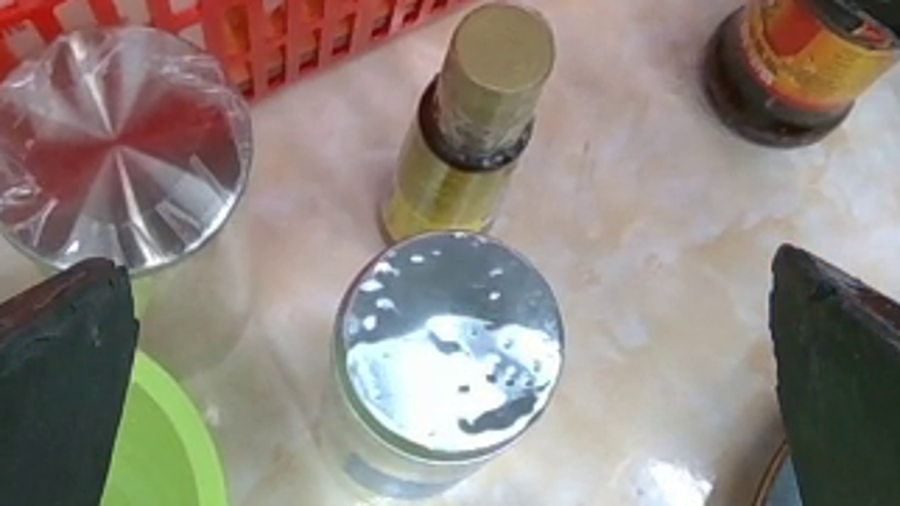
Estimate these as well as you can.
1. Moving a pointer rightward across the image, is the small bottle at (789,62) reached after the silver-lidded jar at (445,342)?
yes
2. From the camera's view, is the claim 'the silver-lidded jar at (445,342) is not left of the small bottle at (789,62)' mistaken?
yes
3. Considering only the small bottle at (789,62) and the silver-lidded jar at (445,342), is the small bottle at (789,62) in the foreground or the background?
the background
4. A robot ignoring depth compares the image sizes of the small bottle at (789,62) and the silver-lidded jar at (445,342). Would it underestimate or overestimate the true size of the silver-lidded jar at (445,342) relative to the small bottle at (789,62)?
overestimate
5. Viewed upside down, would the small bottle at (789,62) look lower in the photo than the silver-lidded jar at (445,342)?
yes
